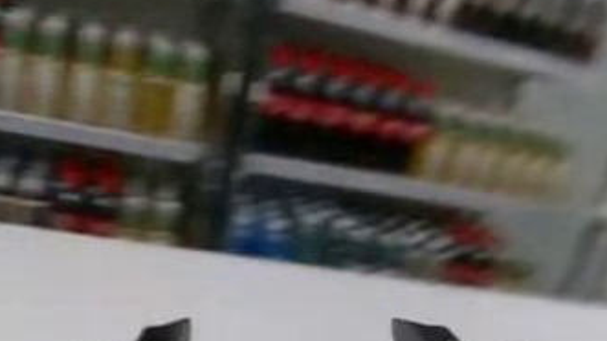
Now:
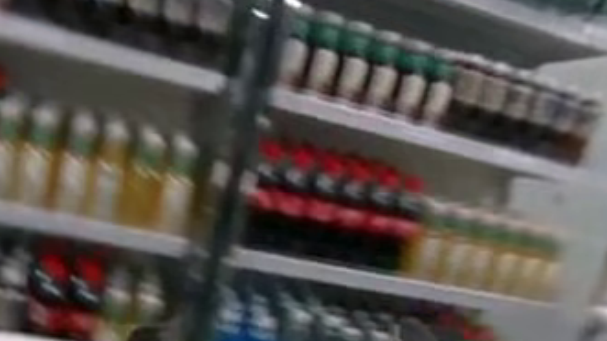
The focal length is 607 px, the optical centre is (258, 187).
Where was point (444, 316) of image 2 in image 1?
[451, 218]
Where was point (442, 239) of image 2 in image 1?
[451, 142]
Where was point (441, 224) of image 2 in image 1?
[449, 127]
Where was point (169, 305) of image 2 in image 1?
[184, 210]
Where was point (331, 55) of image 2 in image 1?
out of view
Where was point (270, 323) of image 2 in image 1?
[283, 225]
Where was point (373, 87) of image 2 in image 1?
out of view
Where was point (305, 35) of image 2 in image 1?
out of view
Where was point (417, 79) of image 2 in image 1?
out of view
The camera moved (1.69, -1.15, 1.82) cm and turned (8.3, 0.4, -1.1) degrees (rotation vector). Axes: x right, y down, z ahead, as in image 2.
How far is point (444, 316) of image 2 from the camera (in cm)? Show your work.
In image 1: (451, 218)
Lens distortion: small
Without the rotation = (451, 218) rotated by (-8.3, -0.4, 1.1) degrees = (448, 311)
Parallax in y = 311 − 316 = -5 px, too small to triangulate
Estimated depth ≈ 163.7 cm
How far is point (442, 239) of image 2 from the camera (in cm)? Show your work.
In image 1: (451, 142)
Lens distortion: small
Without the rotation = (451, 142) rotated by (-8.3, -0.4, 1.1) degrees = (446, 234)
Parallax in y = 234 − 239 = -5 px, too small to triangulate
Estimated depth ≈ 145.5 cm
